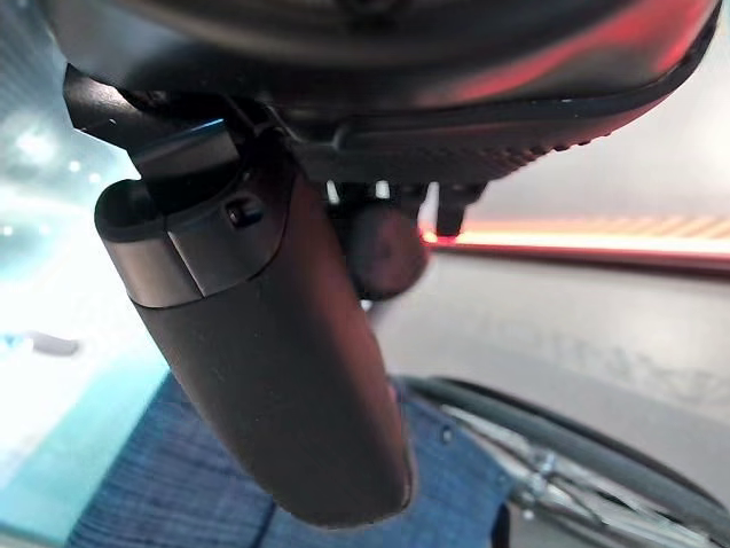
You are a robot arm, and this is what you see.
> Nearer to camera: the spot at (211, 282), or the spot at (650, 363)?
That would be the spot at (211, 282).
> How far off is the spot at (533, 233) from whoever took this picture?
Looks like 854 mm.
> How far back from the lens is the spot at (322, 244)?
Its depth is about 73 mm.
